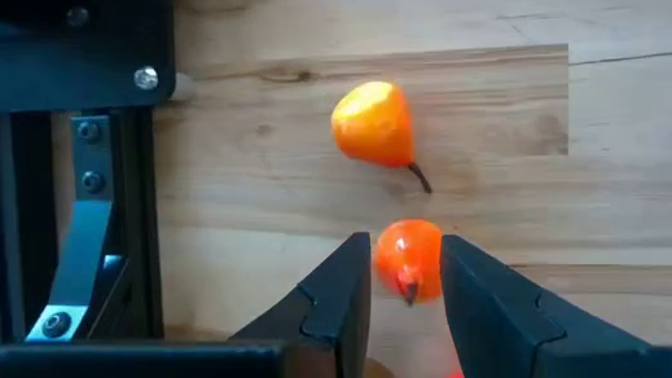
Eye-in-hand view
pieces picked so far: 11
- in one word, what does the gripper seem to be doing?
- grasping
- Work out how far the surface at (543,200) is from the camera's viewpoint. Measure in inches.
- approx. 6.5 inches
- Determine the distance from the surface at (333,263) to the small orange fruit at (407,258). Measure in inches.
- approx. 3.0 inches
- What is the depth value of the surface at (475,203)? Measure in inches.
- approx. 6.7 inches
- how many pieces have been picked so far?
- 11 pieces
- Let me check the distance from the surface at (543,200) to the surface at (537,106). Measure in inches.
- approx. 1.5 inches
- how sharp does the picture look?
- a bit soft and blurry
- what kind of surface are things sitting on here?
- they're on a light wooden surface with visible grain and a few knots.
